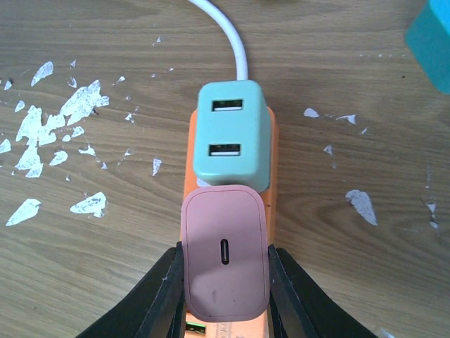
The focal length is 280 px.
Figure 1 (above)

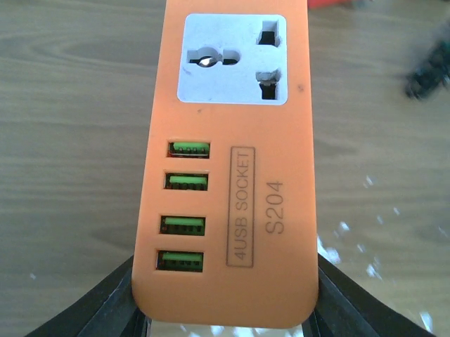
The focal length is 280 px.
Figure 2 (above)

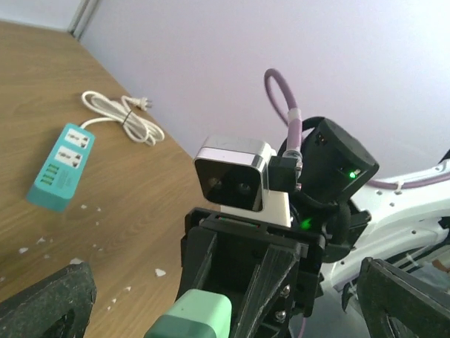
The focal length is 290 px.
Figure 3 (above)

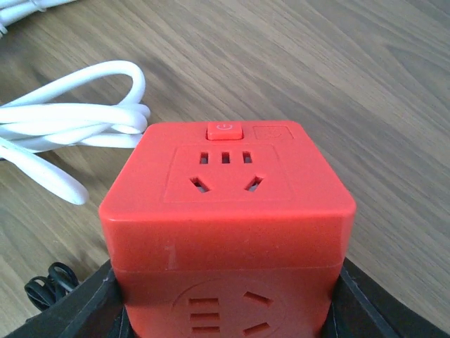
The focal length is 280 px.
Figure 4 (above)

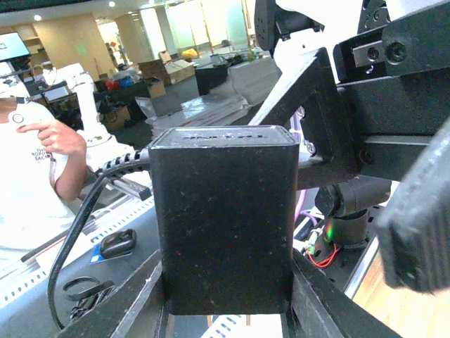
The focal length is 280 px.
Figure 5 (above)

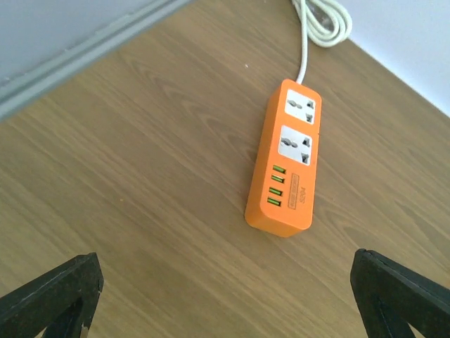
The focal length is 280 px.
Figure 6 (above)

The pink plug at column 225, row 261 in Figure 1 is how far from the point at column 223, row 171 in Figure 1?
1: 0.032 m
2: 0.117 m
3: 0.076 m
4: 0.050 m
1
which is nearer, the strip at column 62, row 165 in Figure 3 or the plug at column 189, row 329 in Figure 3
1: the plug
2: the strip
1
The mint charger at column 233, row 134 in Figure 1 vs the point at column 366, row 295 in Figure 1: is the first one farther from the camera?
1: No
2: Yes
1
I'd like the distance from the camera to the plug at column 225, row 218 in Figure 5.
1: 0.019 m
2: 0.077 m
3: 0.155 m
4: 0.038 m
2
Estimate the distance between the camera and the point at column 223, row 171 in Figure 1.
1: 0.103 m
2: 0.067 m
1
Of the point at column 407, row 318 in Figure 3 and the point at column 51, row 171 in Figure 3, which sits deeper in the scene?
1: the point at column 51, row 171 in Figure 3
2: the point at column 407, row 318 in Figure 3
1
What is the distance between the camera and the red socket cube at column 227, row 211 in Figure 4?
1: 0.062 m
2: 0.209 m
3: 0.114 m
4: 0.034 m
1
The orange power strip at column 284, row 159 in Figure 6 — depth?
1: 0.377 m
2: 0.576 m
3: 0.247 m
3
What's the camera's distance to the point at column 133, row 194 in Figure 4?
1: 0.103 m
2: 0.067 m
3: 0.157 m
2
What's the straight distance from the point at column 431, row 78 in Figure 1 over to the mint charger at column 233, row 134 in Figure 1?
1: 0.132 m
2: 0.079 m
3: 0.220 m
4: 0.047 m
1
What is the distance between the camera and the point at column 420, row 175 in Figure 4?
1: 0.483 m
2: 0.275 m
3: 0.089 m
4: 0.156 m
4
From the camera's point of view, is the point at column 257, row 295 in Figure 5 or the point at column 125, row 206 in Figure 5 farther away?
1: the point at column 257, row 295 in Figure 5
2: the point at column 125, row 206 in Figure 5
2
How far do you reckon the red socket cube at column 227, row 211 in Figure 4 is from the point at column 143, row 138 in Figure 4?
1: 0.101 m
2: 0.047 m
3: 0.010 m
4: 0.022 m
2
